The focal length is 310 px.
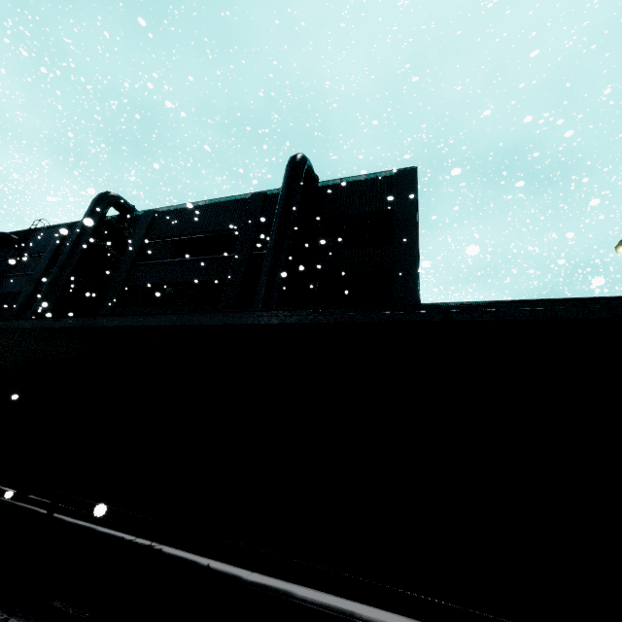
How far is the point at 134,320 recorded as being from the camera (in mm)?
5348

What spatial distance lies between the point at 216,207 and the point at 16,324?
13.6m

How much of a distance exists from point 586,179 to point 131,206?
24730 mm

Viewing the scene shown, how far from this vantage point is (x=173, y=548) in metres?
6.41

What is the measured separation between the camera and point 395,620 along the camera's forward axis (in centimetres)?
474

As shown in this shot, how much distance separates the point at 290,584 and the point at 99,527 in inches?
186

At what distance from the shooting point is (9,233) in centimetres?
2386

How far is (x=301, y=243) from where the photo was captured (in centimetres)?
1543

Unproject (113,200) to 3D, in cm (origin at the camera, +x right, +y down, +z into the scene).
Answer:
(-1303, -727, 2048)

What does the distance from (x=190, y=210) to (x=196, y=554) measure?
17910mm

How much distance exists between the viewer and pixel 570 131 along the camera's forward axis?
20.9 feet

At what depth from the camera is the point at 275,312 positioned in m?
4.45

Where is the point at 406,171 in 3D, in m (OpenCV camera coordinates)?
(4.58, -6.68, 14.89)

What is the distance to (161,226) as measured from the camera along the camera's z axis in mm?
19438

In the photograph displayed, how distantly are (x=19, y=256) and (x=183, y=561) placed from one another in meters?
27.7

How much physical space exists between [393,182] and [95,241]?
19561 mm

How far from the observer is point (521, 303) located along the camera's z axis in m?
3.37

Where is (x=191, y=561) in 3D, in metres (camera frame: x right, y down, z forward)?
(-2.26, 4.75, 5.90)
